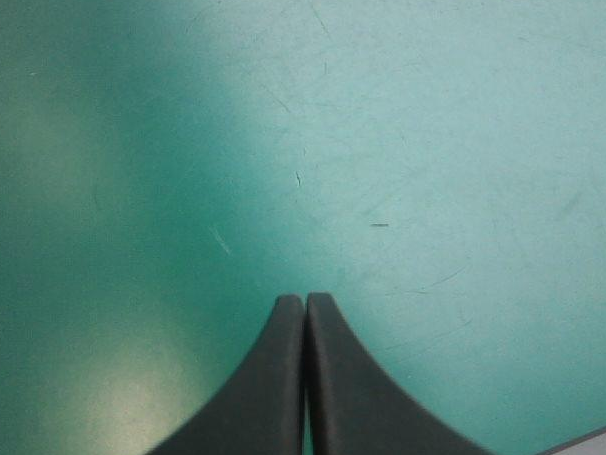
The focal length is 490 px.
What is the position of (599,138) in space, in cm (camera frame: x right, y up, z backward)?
(16.0, 4.8, -26.9)

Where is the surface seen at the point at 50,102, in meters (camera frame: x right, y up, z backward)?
(-0.153, 0.076, -0.299)

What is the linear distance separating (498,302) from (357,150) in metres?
0.109

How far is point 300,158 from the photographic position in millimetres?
280

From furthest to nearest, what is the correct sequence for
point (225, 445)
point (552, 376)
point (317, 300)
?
point (552, 376)
point (317, 300)
point (225, 445)

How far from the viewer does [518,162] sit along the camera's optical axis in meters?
0.270

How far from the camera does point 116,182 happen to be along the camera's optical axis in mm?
286

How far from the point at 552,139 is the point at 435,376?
0.142m

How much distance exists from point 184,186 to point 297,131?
0.072m

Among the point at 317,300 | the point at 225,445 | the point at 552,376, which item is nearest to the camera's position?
the point at 225,445

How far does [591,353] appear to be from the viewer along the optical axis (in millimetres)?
248

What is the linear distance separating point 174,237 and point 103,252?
4.1 centimetres

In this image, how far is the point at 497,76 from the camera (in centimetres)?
28.0

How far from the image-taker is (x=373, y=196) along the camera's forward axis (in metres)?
0.273

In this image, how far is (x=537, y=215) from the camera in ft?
0.864

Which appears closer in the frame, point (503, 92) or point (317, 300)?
point (317, 300)

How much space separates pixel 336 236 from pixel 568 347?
12.6cm

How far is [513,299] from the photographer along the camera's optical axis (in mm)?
256

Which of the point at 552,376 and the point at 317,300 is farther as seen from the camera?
the point at 552,376

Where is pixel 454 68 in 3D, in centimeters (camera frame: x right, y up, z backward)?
(8.8, 9.2, -28.4)

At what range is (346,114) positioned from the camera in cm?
28.4

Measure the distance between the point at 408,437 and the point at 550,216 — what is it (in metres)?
0.232

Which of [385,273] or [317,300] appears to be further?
[385,273]
